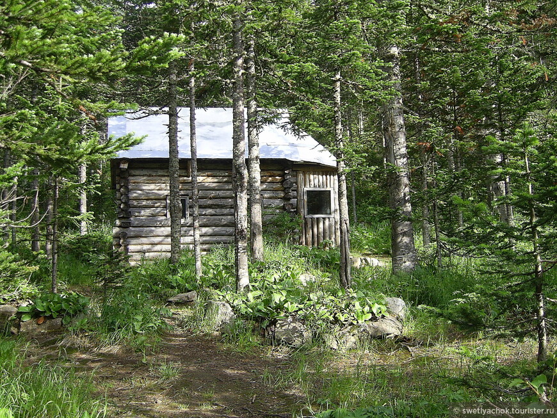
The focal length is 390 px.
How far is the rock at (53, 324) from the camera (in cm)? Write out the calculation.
Edge pixels: (45, 324), (62, 324)
Physical span: about 29.8 cm
Apparent span = 62 - 45 = 17 px
Depth = focal length * physical span / apparent span = 390 * 29.8 / 17 = 683.6 cm
